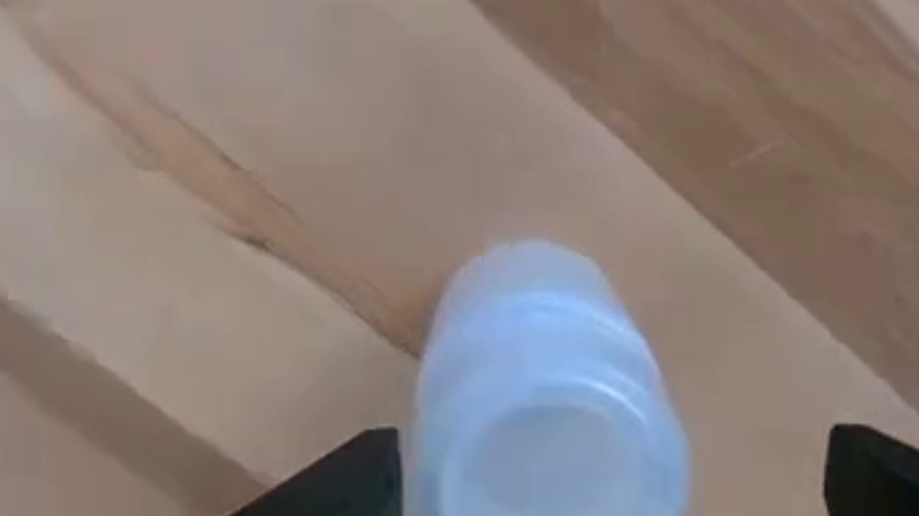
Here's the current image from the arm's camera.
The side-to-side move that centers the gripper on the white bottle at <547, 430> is 10 millimeters left.
